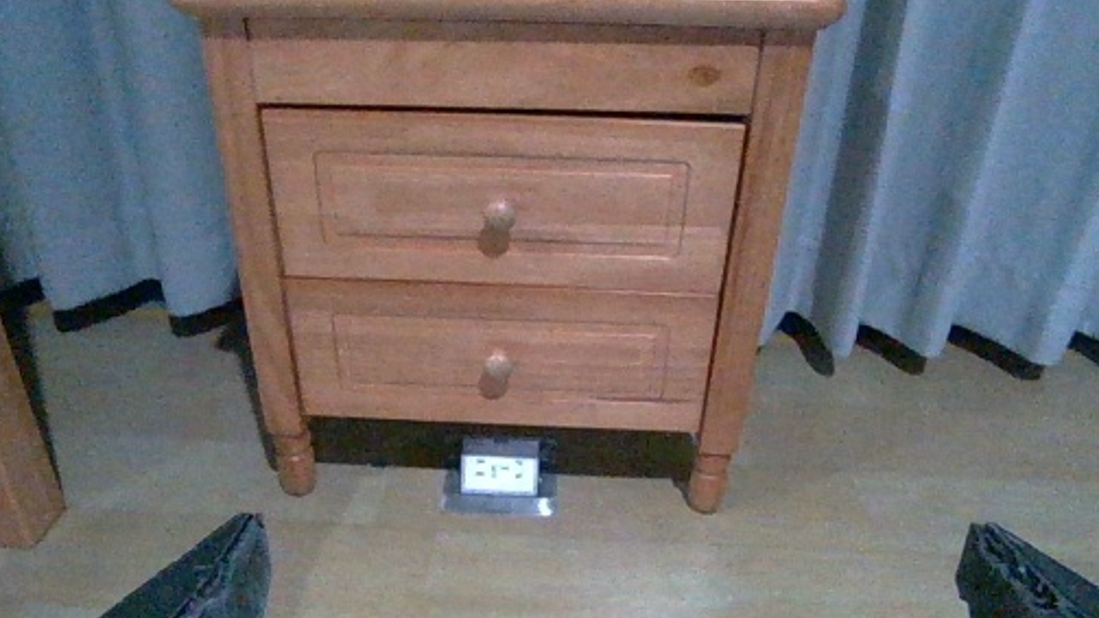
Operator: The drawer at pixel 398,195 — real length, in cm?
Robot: ~36.2 cm
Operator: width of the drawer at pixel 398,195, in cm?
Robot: ~13.3 cm
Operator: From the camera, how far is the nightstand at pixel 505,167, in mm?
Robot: ~670 mm
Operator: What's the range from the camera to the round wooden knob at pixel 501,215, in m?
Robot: ~0.682 m
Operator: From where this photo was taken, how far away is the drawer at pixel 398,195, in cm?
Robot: ~68.2 cm
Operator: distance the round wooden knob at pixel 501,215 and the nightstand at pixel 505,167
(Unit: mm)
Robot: ~37 mm
